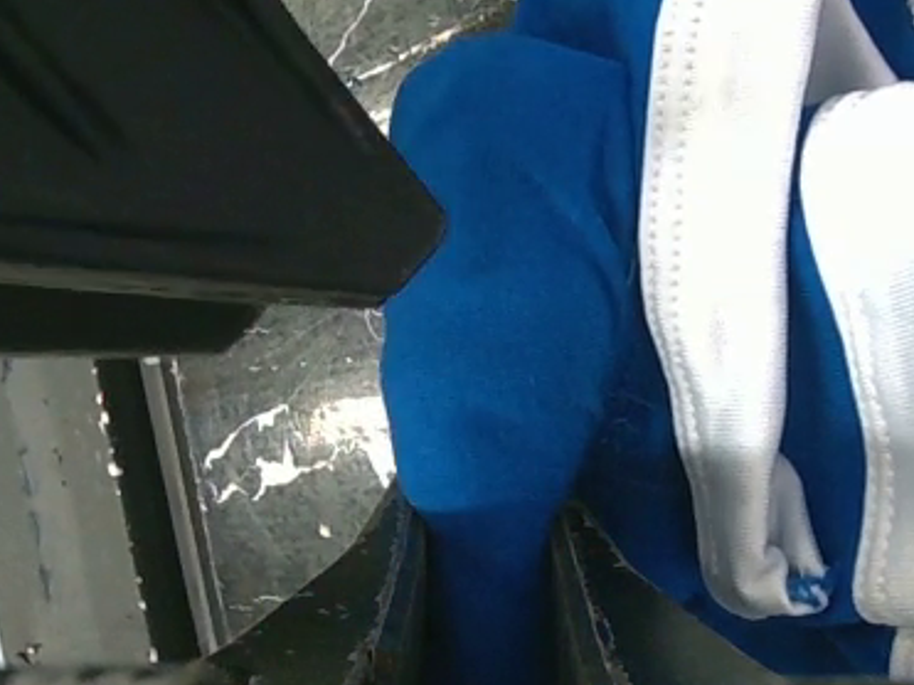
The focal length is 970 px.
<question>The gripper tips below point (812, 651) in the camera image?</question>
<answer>nope</answer>
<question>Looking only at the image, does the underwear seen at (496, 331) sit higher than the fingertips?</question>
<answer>yep</answer>
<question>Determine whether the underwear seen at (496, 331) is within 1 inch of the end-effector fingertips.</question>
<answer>nope</answer>
